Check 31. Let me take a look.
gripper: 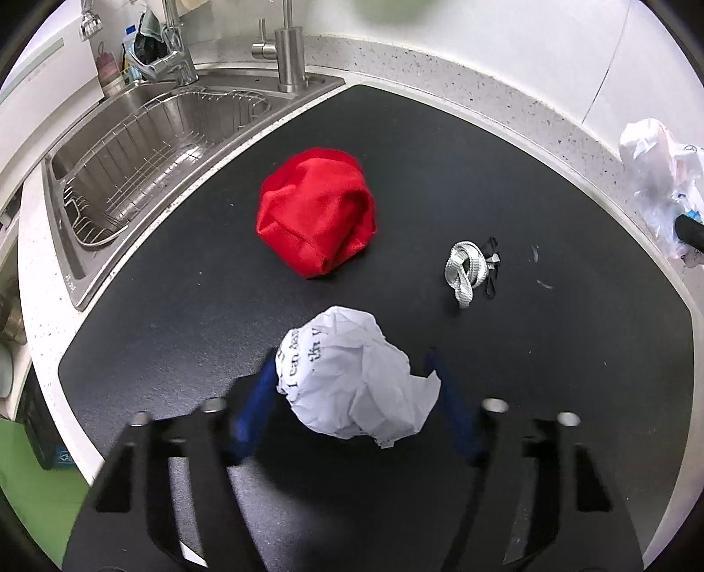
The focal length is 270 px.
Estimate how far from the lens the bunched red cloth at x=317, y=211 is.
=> 120 mm.
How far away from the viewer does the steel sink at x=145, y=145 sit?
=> 347 mm.
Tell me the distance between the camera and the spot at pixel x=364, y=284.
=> 151 mm.
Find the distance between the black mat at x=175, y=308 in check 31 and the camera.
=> 138 mm.
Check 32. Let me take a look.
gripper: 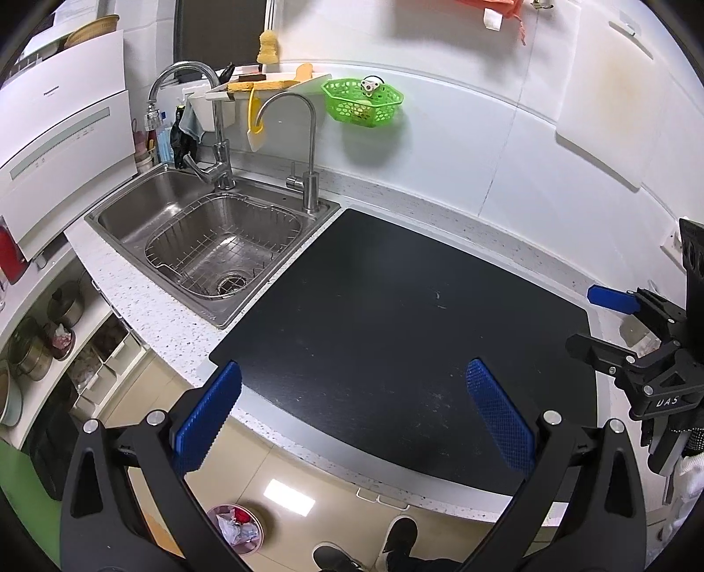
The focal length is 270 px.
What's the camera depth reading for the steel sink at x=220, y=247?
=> 687 mm.
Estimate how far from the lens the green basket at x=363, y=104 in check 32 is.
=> 394 mm.
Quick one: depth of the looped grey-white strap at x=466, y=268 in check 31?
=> 150 mm.
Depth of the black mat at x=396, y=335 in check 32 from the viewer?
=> 394 mm.
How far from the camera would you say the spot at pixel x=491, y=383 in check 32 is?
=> 85 mm.
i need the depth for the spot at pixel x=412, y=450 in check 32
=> 278 mm.
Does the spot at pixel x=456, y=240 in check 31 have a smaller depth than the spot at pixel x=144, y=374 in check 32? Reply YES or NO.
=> YES.
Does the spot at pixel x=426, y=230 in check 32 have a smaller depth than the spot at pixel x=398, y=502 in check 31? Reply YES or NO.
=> NO.
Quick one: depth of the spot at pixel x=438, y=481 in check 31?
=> 103 mm.
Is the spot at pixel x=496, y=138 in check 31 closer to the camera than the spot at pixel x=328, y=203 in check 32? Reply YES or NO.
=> YES.
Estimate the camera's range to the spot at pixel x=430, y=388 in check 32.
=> 338 mm.
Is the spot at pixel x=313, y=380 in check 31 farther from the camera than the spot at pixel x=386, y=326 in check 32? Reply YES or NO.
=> NO.
